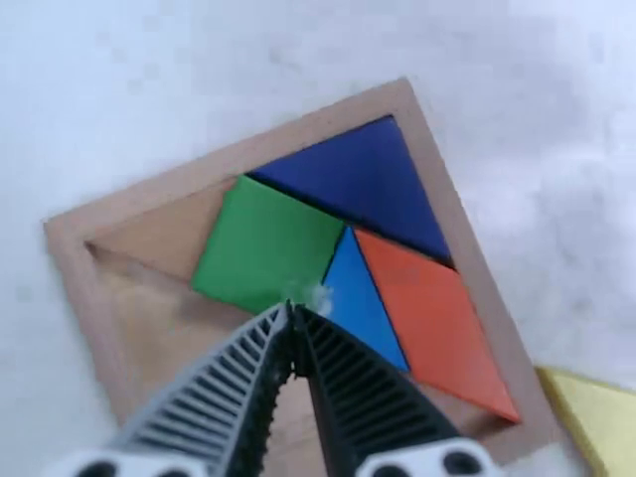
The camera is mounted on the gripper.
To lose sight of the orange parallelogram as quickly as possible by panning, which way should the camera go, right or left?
left
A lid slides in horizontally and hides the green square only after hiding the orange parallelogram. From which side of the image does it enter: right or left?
right
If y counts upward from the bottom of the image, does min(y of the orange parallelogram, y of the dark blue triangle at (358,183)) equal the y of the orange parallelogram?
yes
